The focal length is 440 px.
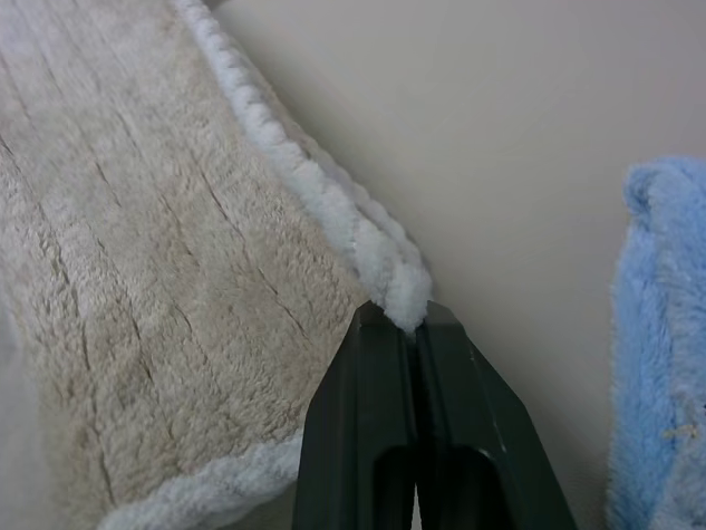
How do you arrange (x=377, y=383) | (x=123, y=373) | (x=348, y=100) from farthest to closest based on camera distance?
(x=348, y=100), (x=123, y=373), (x=377, y=383)

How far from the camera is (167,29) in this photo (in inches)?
5.61

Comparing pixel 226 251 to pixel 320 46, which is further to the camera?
pixel 320 46

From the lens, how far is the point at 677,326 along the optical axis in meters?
0.090

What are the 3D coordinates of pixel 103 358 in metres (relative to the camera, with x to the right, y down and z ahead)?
(-0.053, 0.020, 0.092)

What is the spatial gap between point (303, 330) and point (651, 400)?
0.071 m

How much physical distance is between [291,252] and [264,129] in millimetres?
35

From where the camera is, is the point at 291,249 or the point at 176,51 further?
the point at 176,51

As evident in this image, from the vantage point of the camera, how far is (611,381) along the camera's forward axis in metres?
0.104

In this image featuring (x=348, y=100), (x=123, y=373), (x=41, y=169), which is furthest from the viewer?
(x=348, y=100)

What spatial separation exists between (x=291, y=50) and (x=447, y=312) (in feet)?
0.468

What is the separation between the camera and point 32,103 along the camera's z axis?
0.130 metres

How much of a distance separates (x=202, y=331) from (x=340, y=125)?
88mm

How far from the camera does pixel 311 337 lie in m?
0.091

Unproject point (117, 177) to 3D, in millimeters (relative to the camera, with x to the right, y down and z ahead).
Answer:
(-62, -23, 115)

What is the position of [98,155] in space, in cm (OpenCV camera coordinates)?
(-7.0, -3.0, 12.0)

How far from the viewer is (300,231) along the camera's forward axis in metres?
0.102

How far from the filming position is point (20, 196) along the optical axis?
115mm

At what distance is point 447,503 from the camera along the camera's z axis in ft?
0.204

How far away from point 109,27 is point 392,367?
5.90 inches

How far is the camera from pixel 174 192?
11.2 cm

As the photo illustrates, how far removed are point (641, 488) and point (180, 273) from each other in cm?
10.5

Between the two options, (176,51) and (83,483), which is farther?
(176,51)
